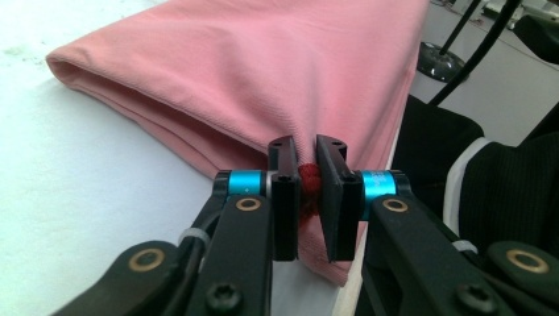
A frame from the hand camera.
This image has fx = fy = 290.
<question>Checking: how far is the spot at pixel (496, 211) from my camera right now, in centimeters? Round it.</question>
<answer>Around 23 centimeters.</answer>
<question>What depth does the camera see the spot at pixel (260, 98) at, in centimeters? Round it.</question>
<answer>The spot at pixel (260, 98) sits about 13 centimeters away.</answer>
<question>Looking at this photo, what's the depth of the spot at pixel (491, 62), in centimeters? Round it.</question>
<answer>187 centimeters, roughly.</answer>
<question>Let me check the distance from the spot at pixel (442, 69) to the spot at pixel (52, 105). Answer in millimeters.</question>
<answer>I get 1686 millimeters.</answer>
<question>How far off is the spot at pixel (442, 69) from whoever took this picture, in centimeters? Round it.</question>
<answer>Around 147 centimeters.</answer>
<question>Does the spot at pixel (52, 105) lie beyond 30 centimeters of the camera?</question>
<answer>no</answer>
